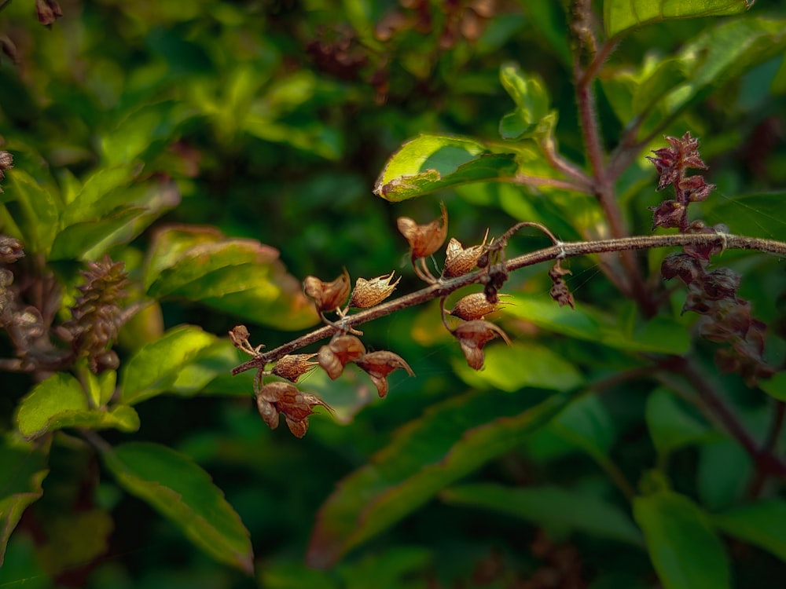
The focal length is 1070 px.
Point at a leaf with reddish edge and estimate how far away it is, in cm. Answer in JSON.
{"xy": [424, 464], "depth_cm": 14.8}
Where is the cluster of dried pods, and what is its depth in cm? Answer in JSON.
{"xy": [376, 294], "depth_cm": 12.2}
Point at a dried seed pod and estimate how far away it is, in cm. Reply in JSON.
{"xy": [287, 406], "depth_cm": 12.0}
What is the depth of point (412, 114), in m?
0.19
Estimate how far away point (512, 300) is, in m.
0.14
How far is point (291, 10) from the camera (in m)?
0.20
